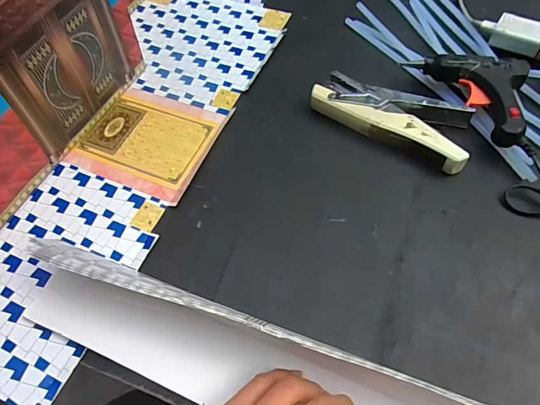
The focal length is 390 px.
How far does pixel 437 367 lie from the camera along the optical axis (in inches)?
11.66

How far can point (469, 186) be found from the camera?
0.376 meters

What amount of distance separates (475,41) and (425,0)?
0.101m

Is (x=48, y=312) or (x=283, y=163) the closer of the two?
(x=48, y=312)

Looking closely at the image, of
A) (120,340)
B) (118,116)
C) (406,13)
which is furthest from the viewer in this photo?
(406,13)

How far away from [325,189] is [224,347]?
6.96 inches

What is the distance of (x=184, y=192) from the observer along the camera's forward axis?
39.3cm

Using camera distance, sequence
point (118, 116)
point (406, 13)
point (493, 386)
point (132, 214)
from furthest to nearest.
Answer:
point (406, 13), point (118, 116), point (132, 214), point (493, 386)

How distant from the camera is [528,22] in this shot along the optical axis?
0.441 meters

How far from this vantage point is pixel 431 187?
0.378 metres

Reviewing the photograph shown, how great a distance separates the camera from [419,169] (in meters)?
0.389

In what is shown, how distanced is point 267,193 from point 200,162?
0.081 m

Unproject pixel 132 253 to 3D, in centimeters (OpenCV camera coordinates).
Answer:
(-12.7, 4.8, 36.3)

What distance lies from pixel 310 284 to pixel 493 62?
0.298m

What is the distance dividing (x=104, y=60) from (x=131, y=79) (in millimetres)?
56

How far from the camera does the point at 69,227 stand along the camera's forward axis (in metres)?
0.380

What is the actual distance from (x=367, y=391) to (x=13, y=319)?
0.976ft

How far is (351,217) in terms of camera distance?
36.6 cm

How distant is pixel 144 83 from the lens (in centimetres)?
48.1

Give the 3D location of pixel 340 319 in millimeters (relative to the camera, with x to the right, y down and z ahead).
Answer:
(58, 96, 322)

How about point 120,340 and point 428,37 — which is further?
point 428,37

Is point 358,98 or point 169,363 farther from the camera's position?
point 358,98

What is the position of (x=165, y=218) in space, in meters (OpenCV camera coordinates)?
(-0.102, 0.015, 0.382)
